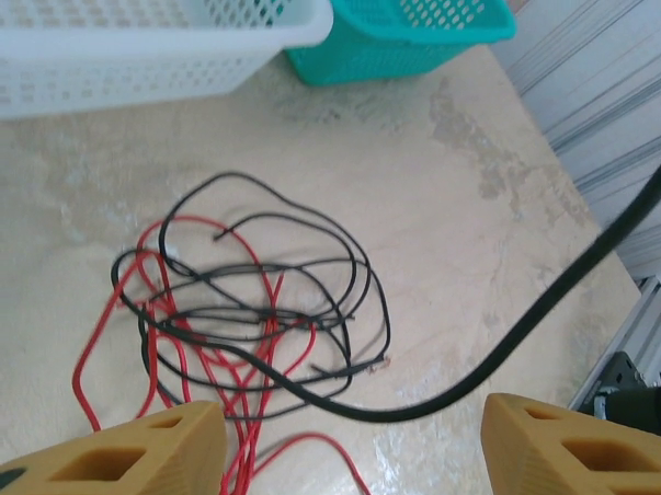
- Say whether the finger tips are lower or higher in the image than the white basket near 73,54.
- Lower.
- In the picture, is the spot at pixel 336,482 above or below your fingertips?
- Below.
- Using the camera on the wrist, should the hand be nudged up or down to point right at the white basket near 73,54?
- Up.
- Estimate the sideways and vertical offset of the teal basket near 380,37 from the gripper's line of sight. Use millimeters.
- 23 millimeters right and 81 millimeters up.
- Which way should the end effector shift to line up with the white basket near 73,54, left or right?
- Left.
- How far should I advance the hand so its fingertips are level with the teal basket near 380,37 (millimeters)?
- ~290 millimeters.
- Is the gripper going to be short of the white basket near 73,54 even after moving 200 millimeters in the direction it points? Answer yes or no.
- No.
